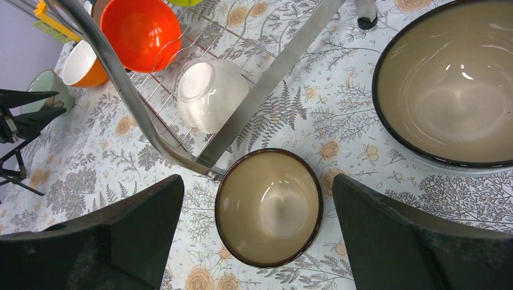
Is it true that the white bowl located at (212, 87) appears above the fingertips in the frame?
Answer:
yes
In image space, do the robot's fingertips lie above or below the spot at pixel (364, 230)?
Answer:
above
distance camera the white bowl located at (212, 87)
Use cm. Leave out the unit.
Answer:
28.9
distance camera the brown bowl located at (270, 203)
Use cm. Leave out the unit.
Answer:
29.9
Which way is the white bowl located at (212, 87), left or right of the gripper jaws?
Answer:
left
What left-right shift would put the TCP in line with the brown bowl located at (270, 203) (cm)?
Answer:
right by 1.3
